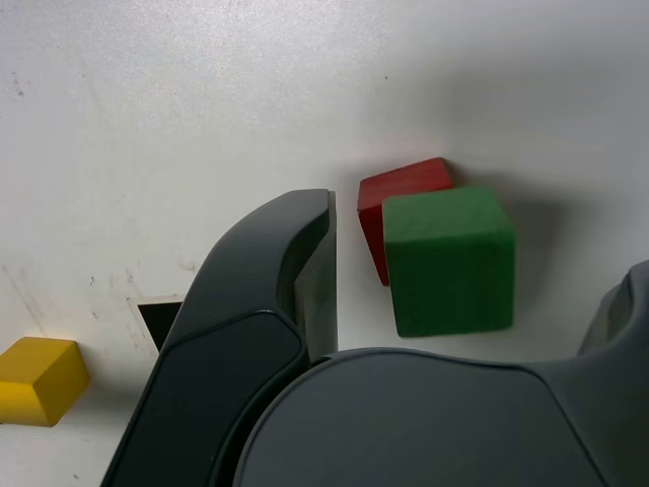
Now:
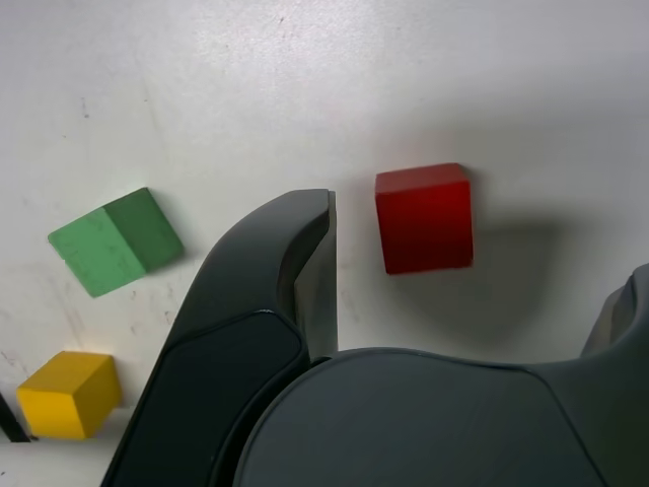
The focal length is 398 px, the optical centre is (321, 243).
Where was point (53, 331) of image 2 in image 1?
[13, 317]
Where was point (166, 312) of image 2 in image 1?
[128, 298]
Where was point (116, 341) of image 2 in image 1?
[79, 327]
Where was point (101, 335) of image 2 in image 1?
[63, 321]
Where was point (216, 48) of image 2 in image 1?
[156, 18]
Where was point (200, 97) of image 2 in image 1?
[143, 74]
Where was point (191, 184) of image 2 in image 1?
[141, 168]
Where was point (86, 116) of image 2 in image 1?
[20, 93]
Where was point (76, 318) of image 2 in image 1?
[35, 304]
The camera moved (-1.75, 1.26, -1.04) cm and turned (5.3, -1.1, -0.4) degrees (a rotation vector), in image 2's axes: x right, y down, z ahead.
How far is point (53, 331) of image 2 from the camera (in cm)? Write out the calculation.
Same point in image 1: (13, 317)
Lens distortion: small
Without the rotation = (13, 317) rotated by (-5.3, 1.1, 0.4) degrees = (18, 352)
Disparity in x = 18 − 53 = -35 px
Pixels from centre = 18 − 321 = -303 px
Depth = (focal length × move right − pixels from centre × move ahead) / disparity = (398 × (-1.75) − (-303) × (-1.04)) / (-35) = (-696.5 − 315.12) / (-35) = -1011.62 / (-35) = 28.9 cm
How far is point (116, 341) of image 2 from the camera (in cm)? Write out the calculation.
Same point in image 1: (79, 327)
Lens distortion: small
Without the rotation = (79, 327) rotated by (-5.3, 1.1, 0.4) degrees = (83, 363)
Disparity in x = 83 − 116 = -33 px
Pixels from centre = 83 − 321 = -238 px
Depth = (focal length × move right − pixels from centre × move ahead) / disparity = (398 × (-1.75) − (-238) × (-1.04)) / (-33) = (-696.5 − 247.52) / (-33) = -944.02 / (-33) = 28.6 cm
